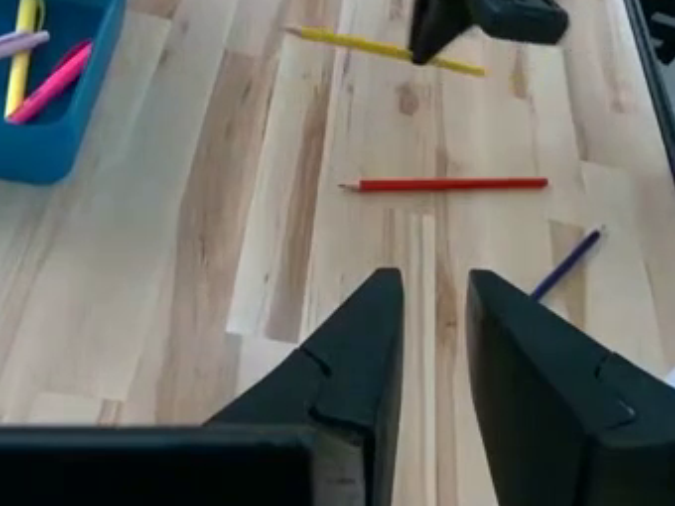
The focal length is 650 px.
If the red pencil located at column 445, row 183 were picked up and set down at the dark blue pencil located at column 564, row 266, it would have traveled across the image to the right.
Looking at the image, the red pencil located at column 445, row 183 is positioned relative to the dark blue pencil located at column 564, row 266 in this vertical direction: up.
